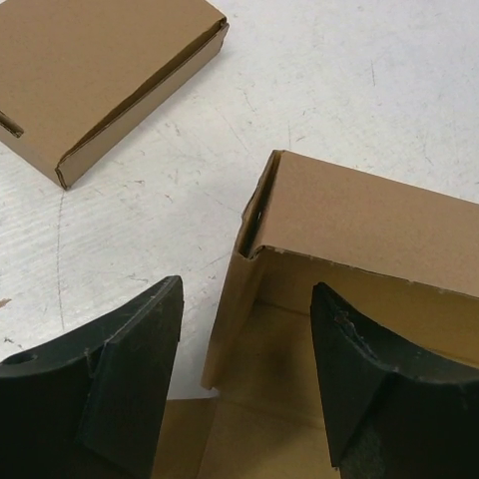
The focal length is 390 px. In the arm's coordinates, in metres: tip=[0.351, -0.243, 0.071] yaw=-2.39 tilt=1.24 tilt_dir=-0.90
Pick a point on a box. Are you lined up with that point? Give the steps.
Box: at (59, 77)
Going straight down, the gripper lands at: (223, 313)
Offset right in the image ~ -0.090 m
Offset up in the image ~ 0.105 m
Image right, in the arm's axes = (cos(yaw), sin(yaw)) = (cos(-2.39), sin(-2.39)) = (-0.731, -0.683)
Image up, in the arm's axes = (-sin(yaw), cos(yaw)) = (0.683, -0.731)
Move = offset right * image right + offset up * image up = -0.090 * (-0.731, -0.683) + 0.105 * (0.683, -0.731) = (0.138, -0.015) m
Target = tip + move = (0.351, -0.243) + (0.138, -0.015) = (0.489, -0.258) m
Length of the move = sqrt(0.138**2 + (-0.015)**2) = 0.139 m
Lined up (within 0.02 m)? 0.139 >= 0.02, so no
